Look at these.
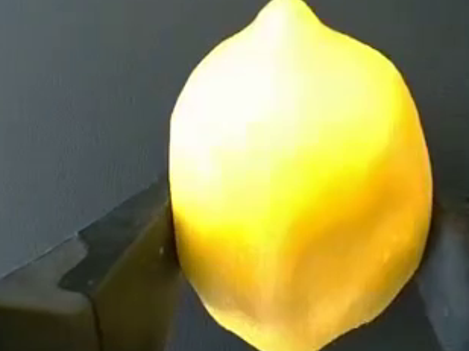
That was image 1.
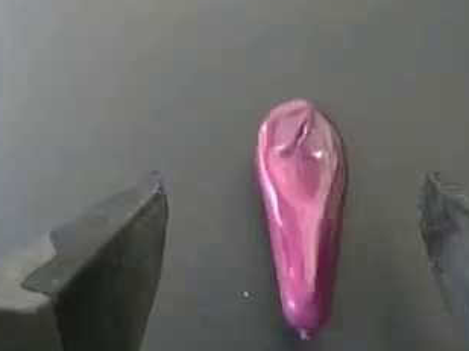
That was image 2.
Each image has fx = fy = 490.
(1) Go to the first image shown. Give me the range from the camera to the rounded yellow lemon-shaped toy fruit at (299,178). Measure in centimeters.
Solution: 7.2 cm
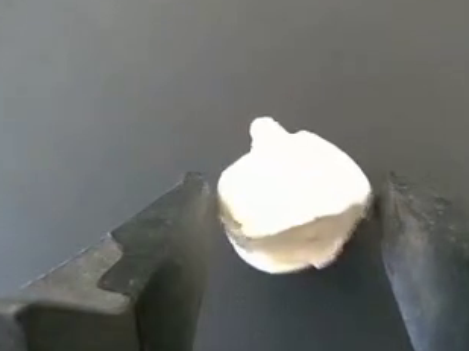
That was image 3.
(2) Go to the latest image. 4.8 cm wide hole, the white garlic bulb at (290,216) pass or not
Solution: yes
